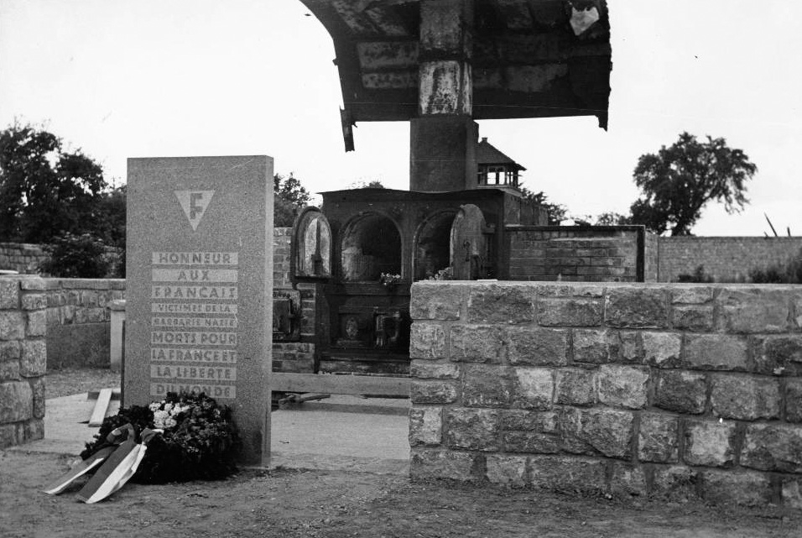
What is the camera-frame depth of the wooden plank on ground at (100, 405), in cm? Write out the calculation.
Edge pixels: (108, 388), (94, 426)
Real size across the view ≈ 36.7 cm
Size in the image = √((108 - 94)² + (426 - 388)²) = 40 px
Focal length ≈ 980 px
Distance from the camera = focal length · real size / size in the image = 980 · 36.7 / 40 = 899.1 cm
